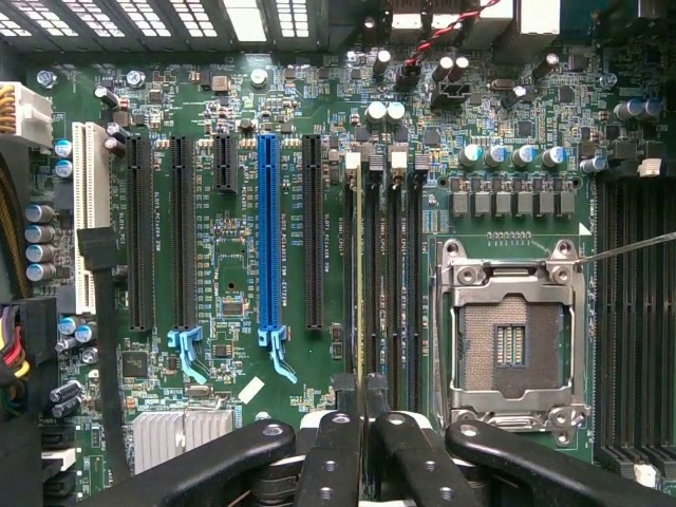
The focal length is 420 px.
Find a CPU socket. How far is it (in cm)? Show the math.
Position in the image: (514, 330)
Endpoints: (449, 345), (584, 339)
Apparent span = sqrt((584 - 449)**2 + (345 - 339)**2) = 135 px
Real span ~ 6.8 cm
Distance from the camera = focal length * real span / apparent span = 420 * 6.8 / 135 = 21.2 cm
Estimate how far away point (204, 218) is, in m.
0.199
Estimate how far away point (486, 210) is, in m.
0.197
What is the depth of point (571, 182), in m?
0.203
